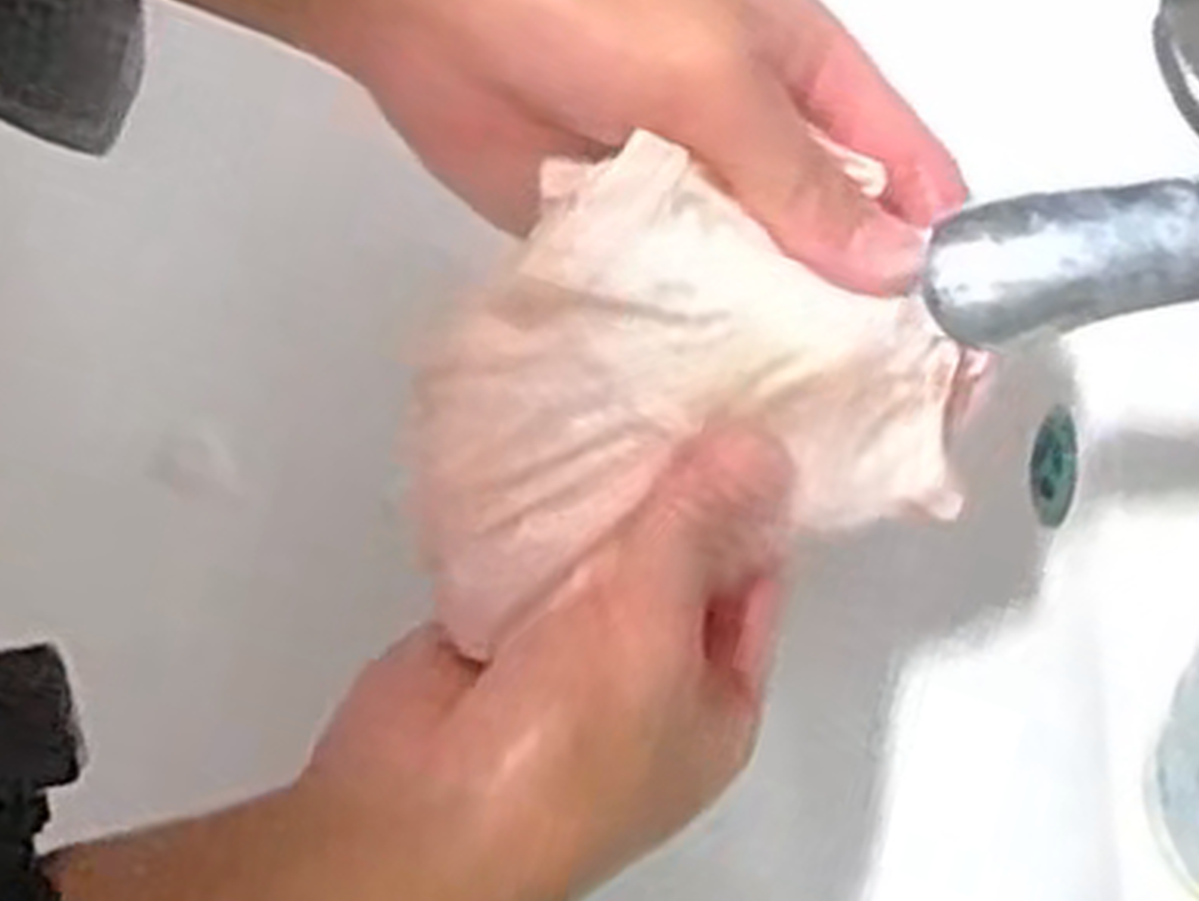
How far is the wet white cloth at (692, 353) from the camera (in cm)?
42.3
